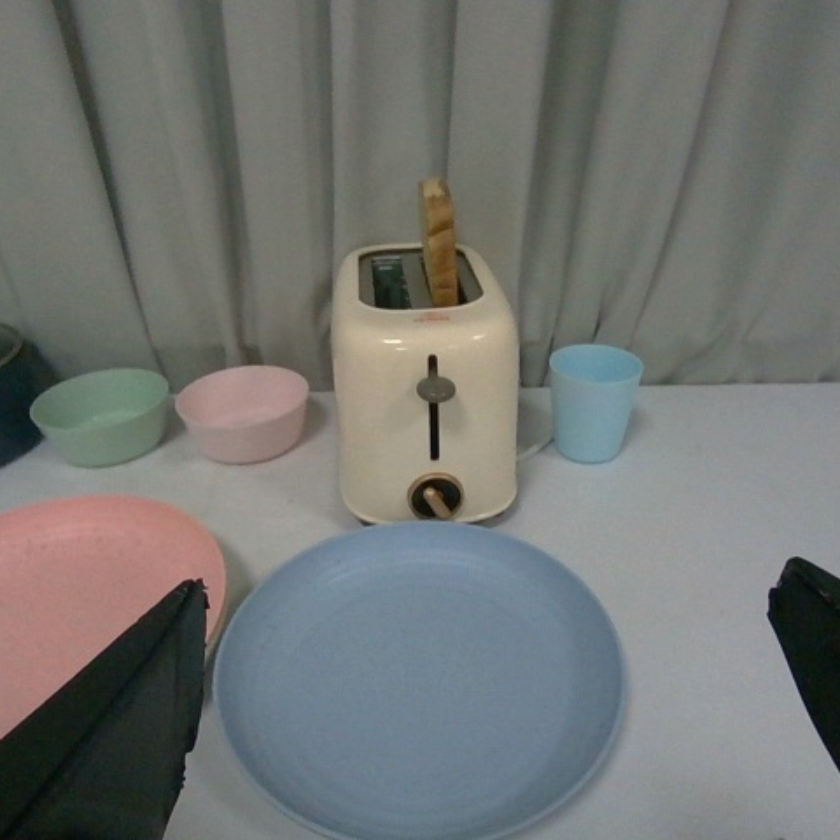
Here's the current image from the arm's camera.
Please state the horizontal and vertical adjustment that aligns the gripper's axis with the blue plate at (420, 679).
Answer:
0.1cm right, 26.1cm down
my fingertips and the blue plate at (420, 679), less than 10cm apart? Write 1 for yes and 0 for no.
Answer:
0
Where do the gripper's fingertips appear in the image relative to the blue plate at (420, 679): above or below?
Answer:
above
